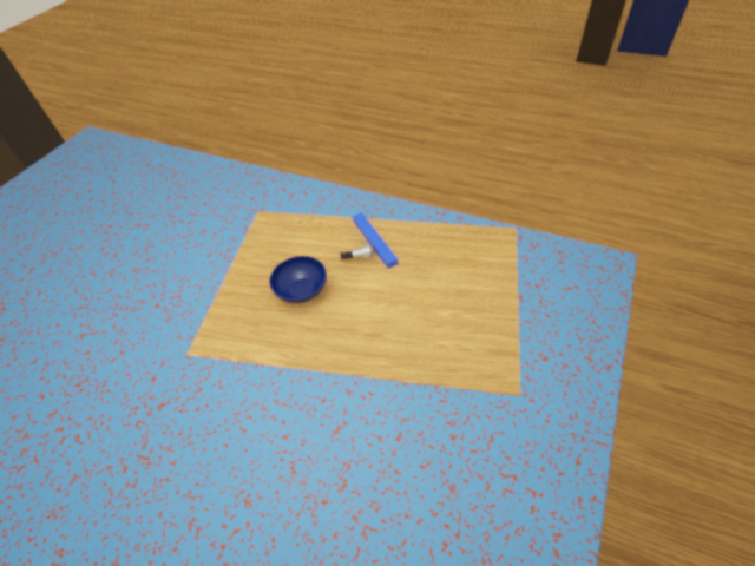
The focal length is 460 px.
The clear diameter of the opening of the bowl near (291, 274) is 0.082 metres.
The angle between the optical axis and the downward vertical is 40 degrees.
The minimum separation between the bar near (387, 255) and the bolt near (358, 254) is 0.007 metres.
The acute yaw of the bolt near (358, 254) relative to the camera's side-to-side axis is 7 degrees.
